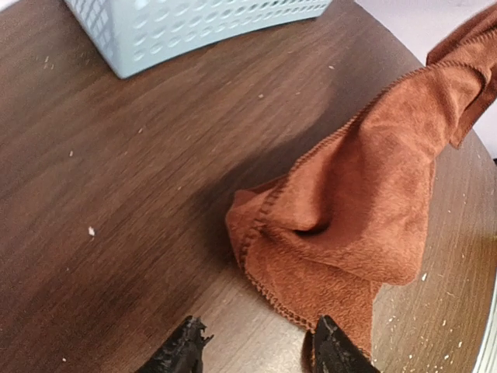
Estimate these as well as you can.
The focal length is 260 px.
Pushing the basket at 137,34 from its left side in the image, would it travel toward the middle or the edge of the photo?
the middle
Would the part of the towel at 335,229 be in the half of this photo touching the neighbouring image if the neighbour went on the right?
yes
